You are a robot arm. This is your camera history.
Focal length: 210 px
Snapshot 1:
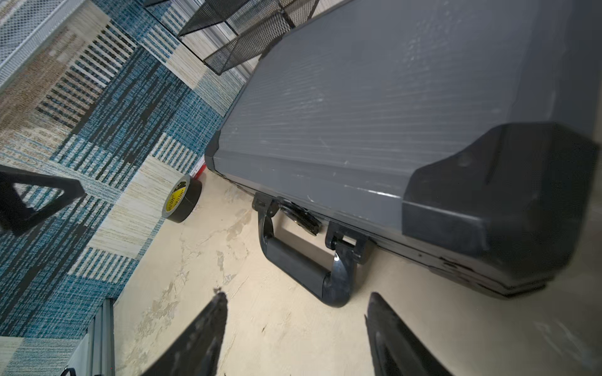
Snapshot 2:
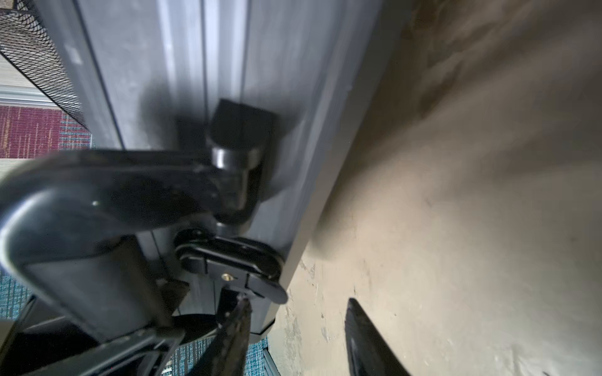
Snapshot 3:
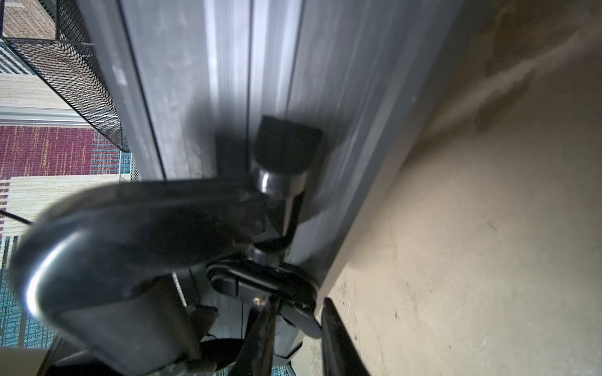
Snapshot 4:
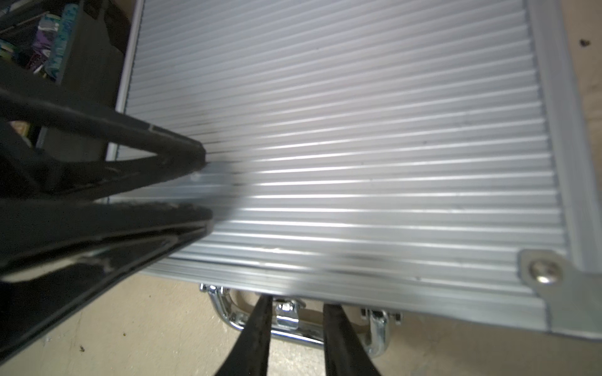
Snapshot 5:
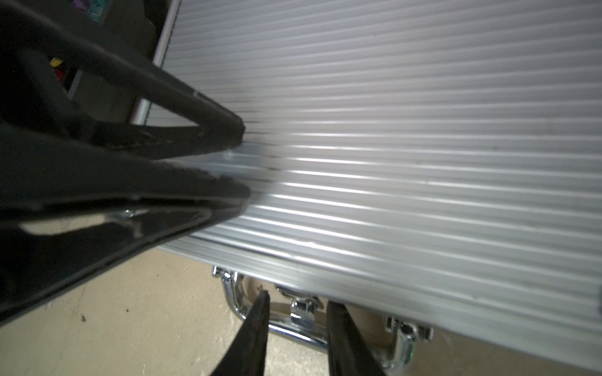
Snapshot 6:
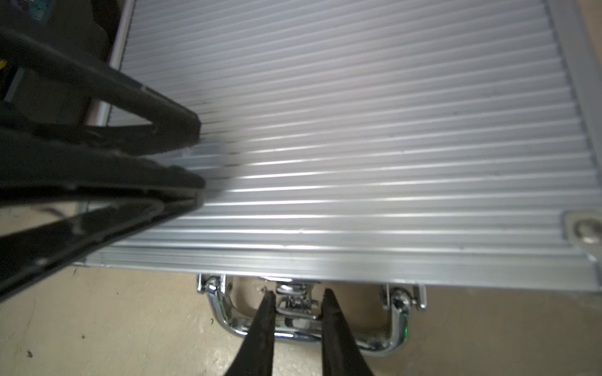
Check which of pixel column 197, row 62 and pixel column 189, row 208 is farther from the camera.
Of pixel column 197, row 62 and pixel column 189, row 208, the one farther from the camera is pixel column 197, row 62.
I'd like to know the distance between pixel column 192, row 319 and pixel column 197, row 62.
The 3D distance between pixel column 192, row 319 and pixel column 197, row 62 comes to 153 mm.
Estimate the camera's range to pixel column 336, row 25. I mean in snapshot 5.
Seen from the camera, pixel column 336, row 25 lies at a depth of 100 mm.
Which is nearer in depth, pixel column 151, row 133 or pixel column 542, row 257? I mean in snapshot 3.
Between pixel column 151, row 133 and pixel column 542, row 257, the one closer to the camera is pixel column 151, row 133.
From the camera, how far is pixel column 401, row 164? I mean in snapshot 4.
From the lens, pixel column 401, row 164 is about 81 mm away.
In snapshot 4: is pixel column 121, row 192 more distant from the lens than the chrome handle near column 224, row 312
no
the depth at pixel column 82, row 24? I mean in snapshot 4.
Relative to the camera, pixel column 82, row 24 sits at a depth of 199 mm.
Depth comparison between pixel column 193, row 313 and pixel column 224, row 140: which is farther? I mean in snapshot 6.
From the camera's viewpoint, the farther of pixel column 193, row 313 and pixel column 224, row 140 is pixel column 193, row 313.
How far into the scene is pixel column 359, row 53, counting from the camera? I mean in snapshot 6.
Measured from the camera, pixel column 359, row 53 is 102 mm away.
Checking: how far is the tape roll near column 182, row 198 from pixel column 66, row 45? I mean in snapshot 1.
The direct distance between the tape roll near column 182, row 198 and pixel column 66, row 45 works out to 388 mm.
